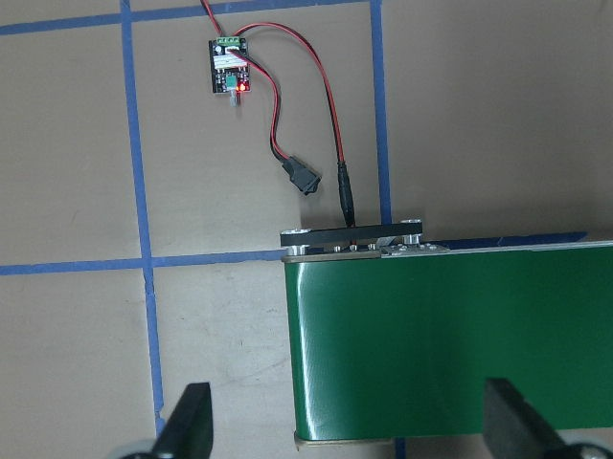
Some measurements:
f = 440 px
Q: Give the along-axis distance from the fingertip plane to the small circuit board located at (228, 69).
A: About 27.9 cm
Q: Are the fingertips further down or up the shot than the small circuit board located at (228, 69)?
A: Down
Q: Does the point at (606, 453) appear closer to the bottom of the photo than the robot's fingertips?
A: Yes
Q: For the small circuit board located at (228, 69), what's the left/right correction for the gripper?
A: 9.1 cm to the left
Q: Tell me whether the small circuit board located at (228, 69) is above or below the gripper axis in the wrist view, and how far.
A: 18.0 cm up
